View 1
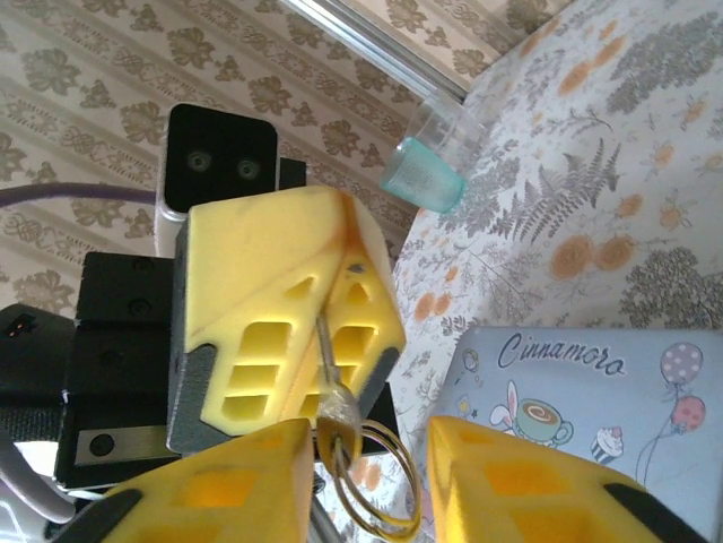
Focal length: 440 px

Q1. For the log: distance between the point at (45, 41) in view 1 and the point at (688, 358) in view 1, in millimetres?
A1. 810 mm

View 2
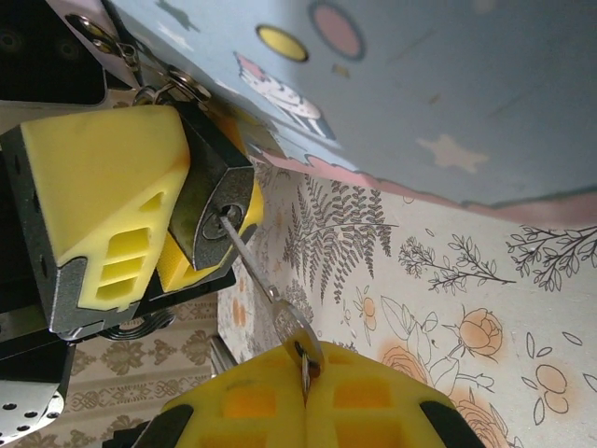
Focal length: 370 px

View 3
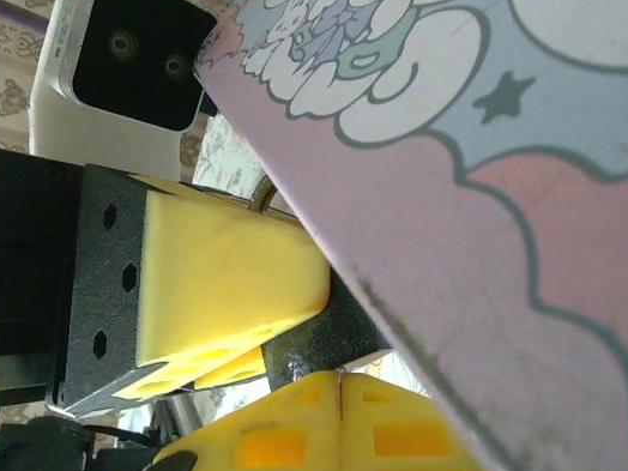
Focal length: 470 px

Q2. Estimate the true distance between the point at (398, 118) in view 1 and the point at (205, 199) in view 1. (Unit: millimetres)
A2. 701 mm

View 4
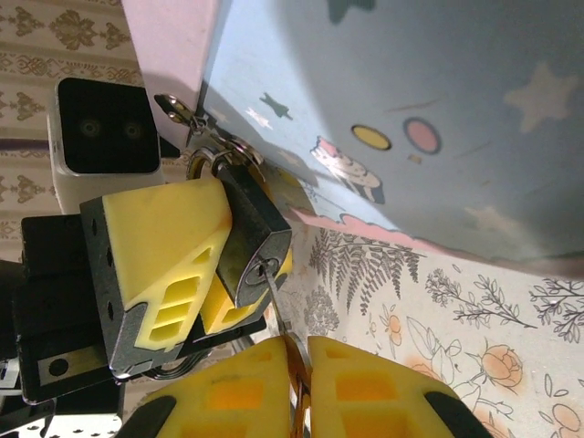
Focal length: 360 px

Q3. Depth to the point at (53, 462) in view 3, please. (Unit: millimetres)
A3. 370 mm

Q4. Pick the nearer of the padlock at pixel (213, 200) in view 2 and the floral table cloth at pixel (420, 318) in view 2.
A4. The padlock

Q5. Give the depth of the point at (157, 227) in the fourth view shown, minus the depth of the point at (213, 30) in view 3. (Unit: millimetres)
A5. -57 mm

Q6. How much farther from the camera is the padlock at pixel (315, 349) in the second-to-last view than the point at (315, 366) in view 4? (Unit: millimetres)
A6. 23 mm

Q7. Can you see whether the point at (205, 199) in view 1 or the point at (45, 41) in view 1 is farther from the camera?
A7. The point at (45, 41) in view 1

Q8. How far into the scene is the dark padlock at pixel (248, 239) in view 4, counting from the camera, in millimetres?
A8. 94 mm

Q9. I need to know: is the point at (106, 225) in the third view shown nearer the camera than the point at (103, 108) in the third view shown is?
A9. Yes

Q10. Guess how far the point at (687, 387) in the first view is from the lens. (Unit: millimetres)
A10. 164 mm

